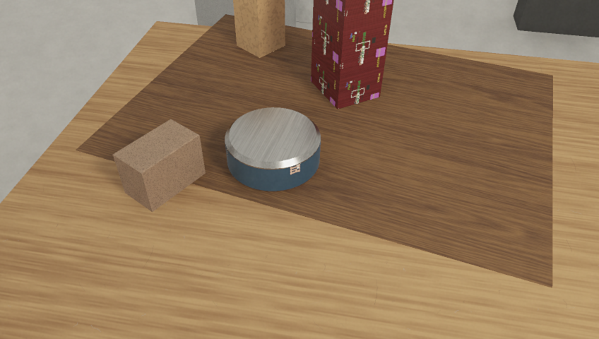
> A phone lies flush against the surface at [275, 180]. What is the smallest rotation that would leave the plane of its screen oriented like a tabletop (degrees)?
90
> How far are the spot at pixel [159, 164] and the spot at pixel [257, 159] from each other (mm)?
78
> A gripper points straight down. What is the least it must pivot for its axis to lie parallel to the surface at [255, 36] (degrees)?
0
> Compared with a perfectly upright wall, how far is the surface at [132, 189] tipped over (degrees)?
0
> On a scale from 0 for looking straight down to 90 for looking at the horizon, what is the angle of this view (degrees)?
47
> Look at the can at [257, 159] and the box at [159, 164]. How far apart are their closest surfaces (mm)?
21
